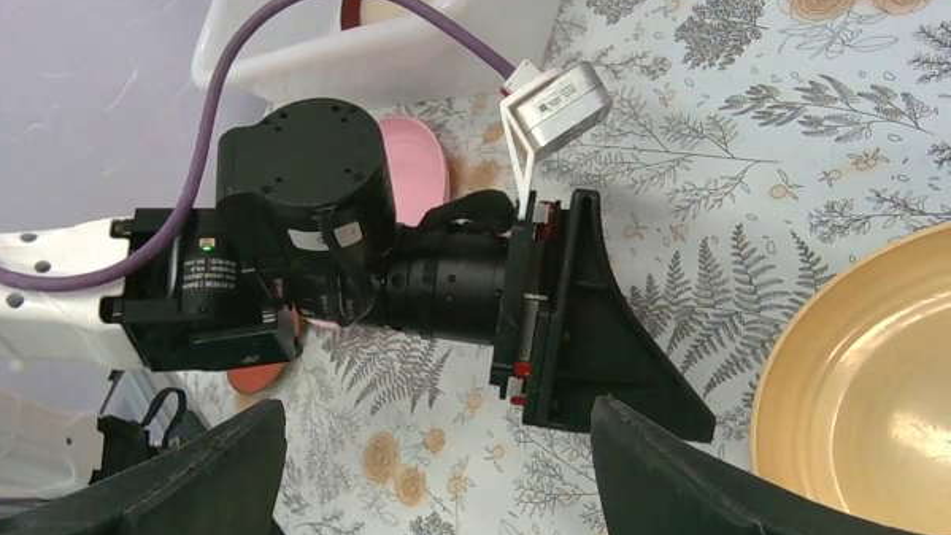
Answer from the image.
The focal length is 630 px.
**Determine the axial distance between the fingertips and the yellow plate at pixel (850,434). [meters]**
about 0.069 m

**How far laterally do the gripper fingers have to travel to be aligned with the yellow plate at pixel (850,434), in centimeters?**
right: 19.2 cm

